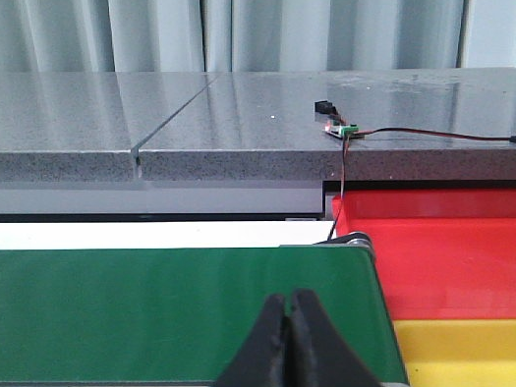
Relative move from jaws to the yellow tray at (494, 381)?
Answer:
The yellow tray at (494, 381) is 5.7 inches right, 6.9 inches down and 7.3 inches forward.
How far is the red tray at (463, 253) from where the fingertips are?
Answer:
The fingertips are 17.6 inches from the red tray at (463, 253).
